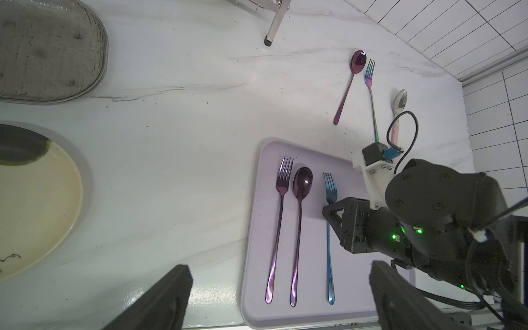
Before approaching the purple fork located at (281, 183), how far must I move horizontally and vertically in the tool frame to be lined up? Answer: 2.2 cm to the right, then 8.3 cm down
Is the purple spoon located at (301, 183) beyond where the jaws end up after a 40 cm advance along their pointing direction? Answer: no
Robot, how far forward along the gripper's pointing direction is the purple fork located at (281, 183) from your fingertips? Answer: about 20.9 cm
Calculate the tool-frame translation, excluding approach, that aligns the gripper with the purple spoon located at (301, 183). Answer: 5.6 cm to the right, then 8.3 cm down
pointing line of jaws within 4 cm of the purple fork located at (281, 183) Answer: no
